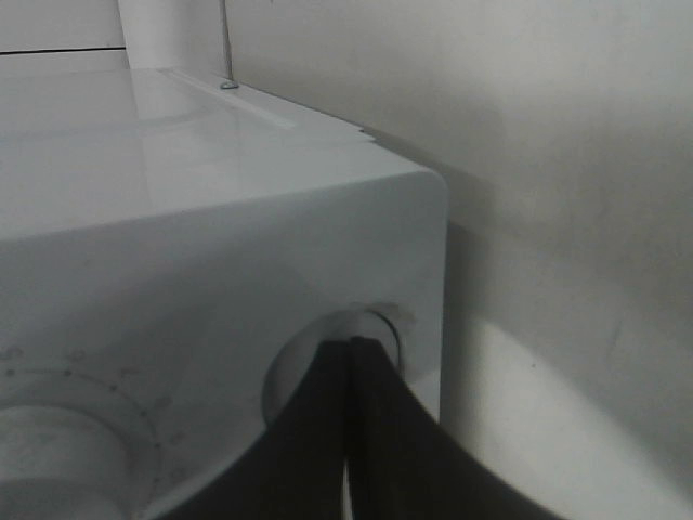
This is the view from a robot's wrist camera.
### What's the distance from my viewpoint to the spot at pixel (300, 480)?
6.7 centimeters

### What's the distance from my viewpoint to the spot at pixel (235, 458)?
11.4 centimeters

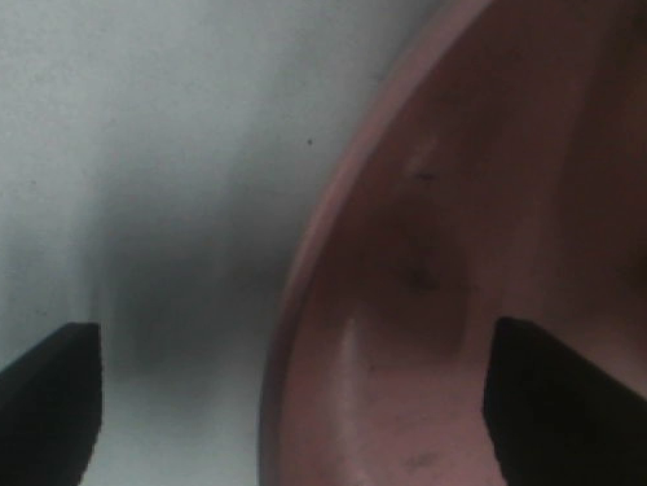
### What's the distance from my viewpoint to the spot at pixel (216, 223)?
11.4 centimeters

### What's the distance from my viewpoint to the spot at pixel (302, 162)?
11.2 centimeters

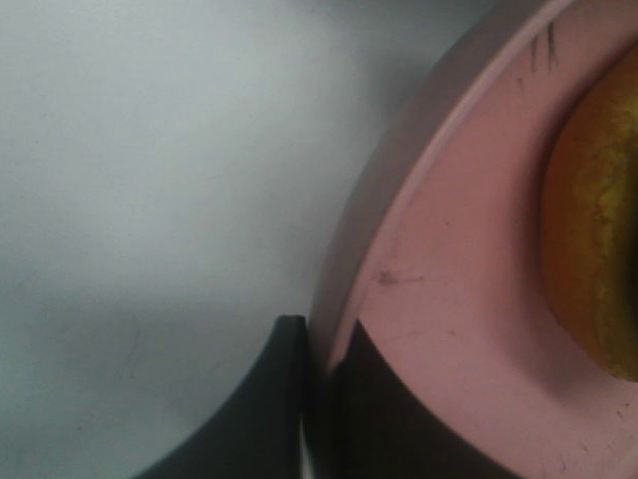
### What's the distance from my viewpoint to the spot at pixel (238, 98)?
19.5 centimeters

### What's the distance from my viewpoint to the spot at pixel (126, 369)?
20.4 centimeters

